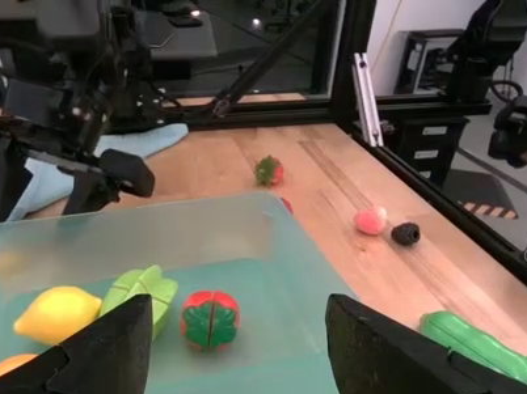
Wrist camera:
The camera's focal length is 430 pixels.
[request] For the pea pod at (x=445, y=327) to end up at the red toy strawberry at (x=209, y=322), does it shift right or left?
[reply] left
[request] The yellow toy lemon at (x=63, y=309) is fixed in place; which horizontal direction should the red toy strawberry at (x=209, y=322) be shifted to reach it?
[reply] left
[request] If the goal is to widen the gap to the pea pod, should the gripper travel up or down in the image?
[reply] up
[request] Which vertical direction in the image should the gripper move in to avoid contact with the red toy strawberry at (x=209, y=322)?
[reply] up
